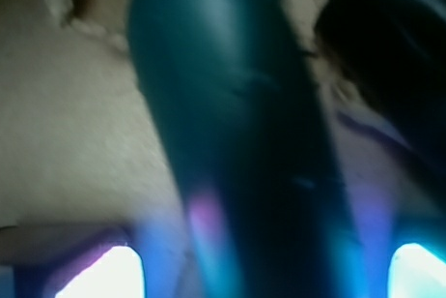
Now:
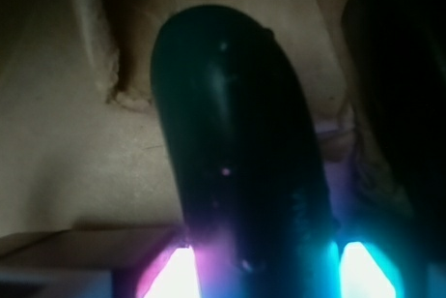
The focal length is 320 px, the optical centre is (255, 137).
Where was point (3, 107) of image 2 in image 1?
out of view
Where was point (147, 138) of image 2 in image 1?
[114, 80]
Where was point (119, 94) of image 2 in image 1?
[74, 20]
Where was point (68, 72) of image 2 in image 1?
[35, 25]
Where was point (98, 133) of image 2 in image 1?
[66, 80]
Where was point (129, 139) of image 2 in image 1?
[96, 83]
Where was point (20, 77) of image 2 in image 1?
out of view
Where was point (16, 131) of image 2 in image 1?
out of view
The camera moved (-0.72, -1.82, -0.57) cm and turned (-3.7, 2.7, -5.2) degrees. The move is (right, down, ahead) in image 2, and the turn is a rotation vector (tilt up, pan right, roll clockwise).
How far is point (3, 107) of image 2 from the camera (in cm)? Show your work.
Match in image 1: out of view, so can't triangulate
Depth ≈ 6.6 cm
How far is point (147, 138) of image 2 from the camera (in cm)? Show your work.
Match in image 1: (114, 80)
Lens distortion: small
Without the rotation = (114, 80) rotated by (3.7, -2.7, 5.2) degrees = (100, 43)
Disparity in y = 43 - 138 = -95 px
Pixels from centre = 43 - 137 = -94 px
Depth = (focal length * move down - pixels from centre * move ahead) / disparity = (320 * (-1.82) - (-94) * (-0.57)) / (-95) = (-582.4 - 53.58) / (-95) = -635.98 / (-95) = 6.7 cm
